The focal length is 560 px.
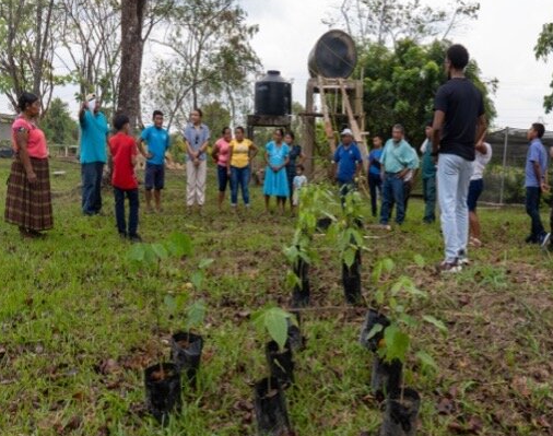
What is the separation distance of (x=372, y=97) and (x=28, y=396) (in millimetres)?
15531

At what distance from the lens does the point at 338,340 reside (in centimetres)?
367

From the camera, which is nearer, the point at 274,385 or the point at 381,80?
the point at 274,385

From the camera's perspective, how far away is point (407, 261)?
566 centimetres

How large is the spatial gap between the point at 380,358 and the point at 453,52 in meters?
3.02

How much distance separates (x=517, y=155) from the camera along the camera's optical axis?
47.9 feet

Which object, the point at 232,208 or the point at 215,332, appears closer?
the point at 215,332

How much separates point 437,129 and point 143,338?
113 inches

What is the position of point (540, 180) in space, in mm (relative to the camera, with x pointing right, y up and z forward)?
(3275, 461, 6832)

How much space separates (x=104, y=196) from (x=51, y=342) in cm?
778

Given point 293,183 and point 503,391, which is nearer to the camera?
point 503,391

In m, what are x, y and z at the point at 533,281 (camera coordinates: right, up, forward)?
(2.14, -0.53, 4.60)

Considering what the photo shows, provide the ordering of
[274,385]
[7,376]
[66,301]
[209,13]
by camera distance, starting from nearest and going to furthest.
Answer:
[274,385], [7,376], [66,301], [209,13]

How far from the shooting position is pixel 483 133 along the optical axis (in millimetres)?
5486

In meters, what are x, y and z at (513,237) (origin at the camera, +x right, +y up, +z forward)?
(3.27, -0.27, 7.64)

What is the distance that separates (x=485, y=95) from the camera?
17.7 m

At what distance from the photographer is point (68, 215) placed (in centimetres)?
832

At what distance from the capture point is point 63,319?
3.97m

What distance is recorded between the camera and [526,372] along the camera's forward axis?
3.20 m

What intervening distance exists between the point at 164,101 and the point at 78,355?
25.9 meters

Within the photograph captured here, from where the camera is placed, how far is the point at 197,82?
24.0 m

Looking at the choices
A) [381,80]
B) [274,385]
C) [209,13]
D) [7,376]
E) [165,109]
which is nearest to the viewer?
[274,385]

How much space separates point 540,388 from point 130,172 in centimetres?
477
